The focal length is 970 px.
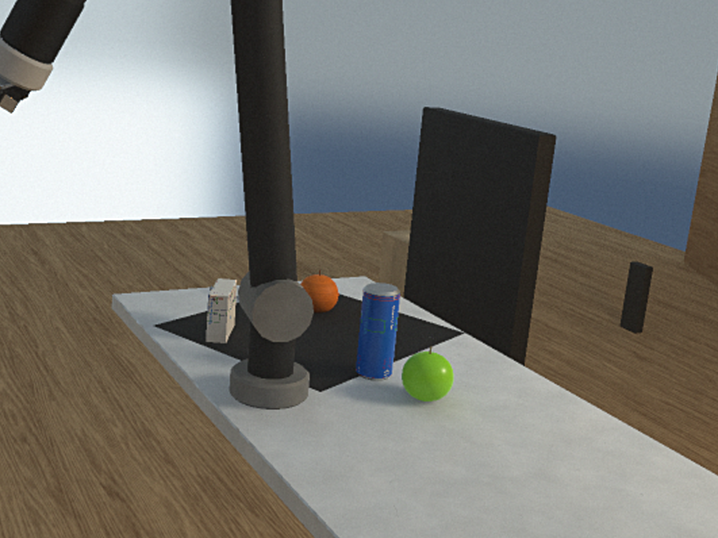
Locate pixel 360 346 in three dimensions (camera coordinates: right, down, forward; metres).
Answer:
(0.002, 0.112, 1.398)

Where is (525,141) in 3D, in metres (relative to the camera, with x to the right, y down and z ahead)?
(0.473, -0.364, 2.778)

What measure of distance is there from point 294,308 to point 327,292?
0.40 metres

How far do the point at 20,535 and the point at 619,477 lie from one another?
192.9 centimetres

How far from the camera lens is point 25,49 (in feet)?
3.46

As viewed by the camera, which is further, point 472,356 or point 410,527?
point 472,356

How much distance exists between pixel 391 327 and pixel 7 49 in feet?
2.09

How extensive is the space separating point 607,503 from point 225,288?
669 millimetres

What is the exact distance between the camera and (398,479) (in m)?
1.12

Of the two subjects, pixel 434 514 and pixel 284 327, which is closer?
pixel 434 514

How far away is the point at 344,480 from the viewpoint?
1.10m

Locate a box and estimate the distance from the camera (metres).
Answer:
(221,311), 1.475 metres

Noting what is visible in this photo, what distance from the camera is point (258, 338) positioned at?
1271 mm

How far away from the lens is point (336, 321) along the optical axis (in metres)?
1.64

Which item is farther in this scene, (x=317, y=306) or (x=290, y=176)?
(x=317, y=306)

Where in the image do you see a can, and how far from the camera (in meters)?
(377, 331), 1.376 meters

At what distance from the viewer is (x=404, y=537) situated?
1.00 m

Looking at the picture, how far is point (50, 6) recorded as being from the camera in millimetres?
1042

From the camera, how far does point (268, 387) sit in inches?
49.67
